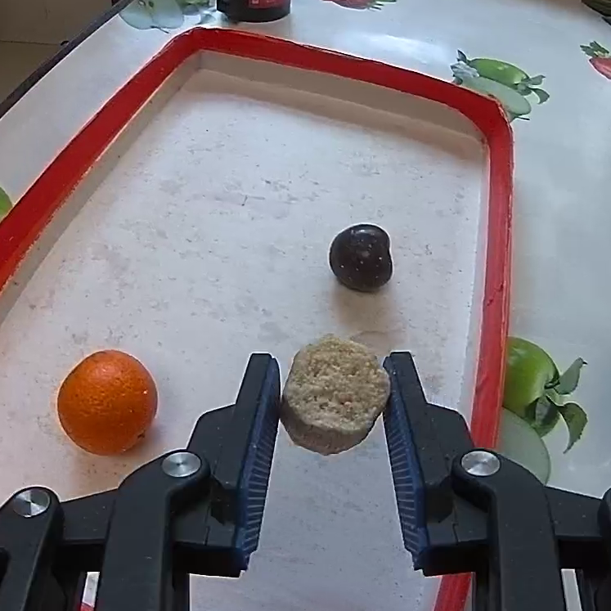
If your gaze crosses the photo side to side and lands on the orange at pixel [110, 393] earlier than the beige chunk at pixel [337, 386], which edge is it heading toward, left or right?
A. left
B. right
B. right
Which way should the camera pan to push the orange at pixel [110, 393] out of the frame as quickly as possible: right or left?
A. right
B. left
A. right
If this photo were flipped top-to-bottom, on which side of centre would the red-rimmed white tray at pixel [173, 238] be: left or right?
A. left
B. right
A. left
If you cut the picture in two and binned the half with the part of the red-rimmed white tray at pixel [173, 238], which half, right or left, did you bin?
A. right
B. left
B. left
